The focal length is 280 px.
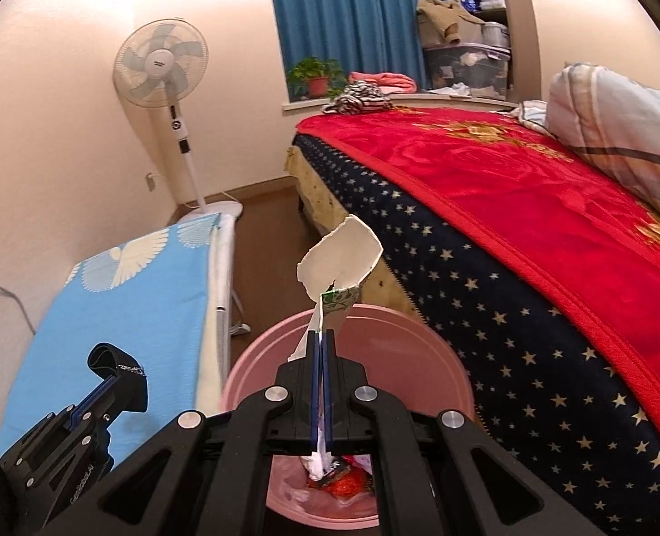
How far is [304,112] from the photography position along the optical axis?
141.1 cm

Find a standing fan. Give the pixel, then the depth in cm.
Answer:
(160,64), 76.0 cm

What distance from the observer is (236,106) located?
4.167 ft

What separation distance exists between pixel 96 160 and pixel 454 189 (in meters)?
1.061

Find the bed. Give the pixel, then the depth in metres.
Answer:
[524, 228], 0.202 metres

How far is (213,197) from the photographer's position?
59.28 inches

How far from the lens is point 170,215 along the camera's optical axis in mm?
1359

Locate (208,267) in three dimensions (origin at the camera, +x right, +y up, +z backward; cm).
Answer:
(-19.3, 0.2, -41.4)

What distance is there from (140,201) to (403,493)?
1.339 meters

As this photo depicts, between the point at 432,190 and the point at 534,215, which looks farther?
the point at 432,190

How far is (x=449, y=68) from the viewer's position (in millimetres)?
1654

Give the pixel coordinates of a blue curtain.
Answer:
[356,20]

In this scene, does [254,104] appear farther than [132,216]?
Yes

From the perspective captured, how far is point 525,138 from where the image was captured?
1.727ft

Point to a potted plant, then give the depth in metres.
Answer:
(314, 76), 1.438 metres

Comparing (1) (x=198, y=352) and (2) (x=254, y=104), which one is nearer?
(1) (x=198, y=352)

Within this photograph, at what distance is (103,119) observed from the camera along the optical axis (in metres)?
0.689

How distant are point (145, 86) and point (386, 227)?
4.080ft

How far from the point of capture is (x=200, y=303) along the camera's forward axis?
357mm

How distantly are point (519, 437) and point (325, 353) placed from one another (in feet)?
0.637

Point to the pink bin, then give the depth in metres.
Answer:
(437, 360), 0.280 metres

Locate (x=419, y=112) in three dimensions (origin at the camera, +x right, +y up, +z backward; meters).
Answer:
(0.334, 0.575, -0.881)
